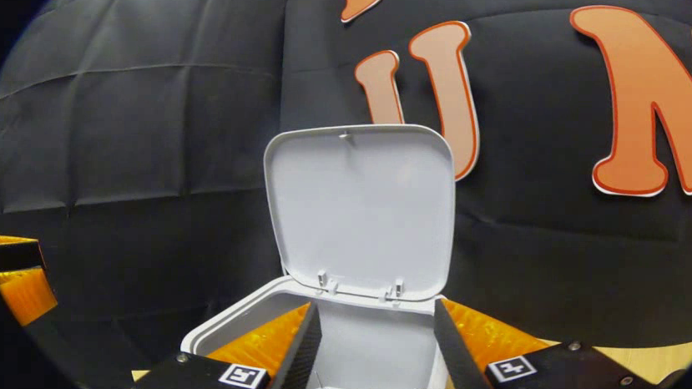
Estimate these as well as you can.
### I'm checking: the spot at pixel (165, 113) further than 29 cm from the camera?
yes

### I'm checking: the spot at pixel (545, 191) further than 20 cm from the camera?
yes

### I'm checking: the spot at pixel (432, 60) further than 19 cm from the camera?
yes

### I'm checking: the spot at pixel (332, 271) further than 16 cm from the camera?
yes

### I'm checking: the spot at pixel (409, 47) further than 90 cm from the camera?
no

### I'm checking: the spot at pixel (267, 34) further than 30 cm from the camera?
yes

